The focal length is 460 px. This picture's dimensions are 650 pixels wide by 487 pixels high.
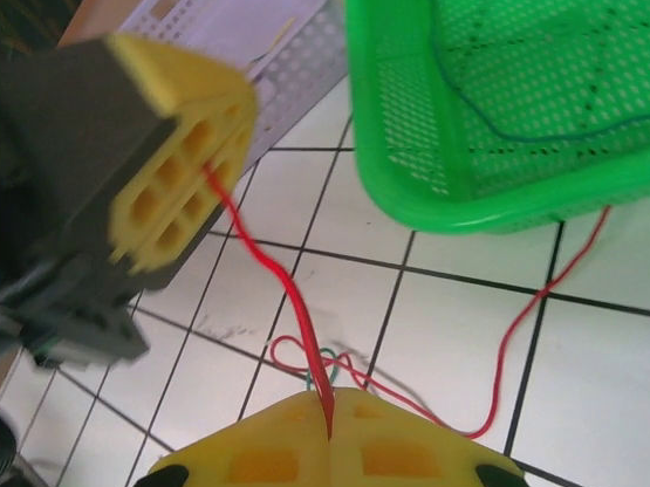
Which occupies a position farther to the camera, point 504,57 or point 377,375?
point 504,57

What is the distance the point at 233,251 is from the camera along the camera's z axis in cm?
45.3

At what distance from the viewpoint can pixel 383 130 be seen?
0.950 ft

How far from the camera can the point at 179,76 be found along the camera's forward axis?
118 millimetres

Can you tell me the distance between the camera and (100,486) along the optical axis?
1.406 ft

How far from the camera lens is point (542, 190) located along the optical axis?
8.28 inches

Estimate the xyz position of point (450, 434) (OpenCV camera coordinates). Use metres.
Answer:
(0.019, 0.030, 0.071)

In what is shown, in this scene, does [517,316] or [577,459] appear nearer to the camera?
[577,459]

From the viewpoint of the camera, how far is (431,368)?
0.30m

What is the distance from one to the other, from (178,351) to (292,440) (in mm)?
402

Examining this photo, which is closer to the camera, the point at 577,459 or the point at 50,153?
the point at 50,153

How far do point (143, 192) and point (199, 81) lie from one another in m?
0.03

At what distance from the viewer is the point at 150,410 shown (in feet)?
1.41

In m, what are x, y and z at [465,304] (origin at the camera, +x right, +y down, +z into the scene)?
(0.094, 0.041, 0.309)

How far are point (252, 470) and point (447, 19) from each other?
17.01 inches

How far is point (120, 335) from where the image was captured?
139mm

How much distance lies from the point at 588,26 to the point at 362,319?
26.9 cm
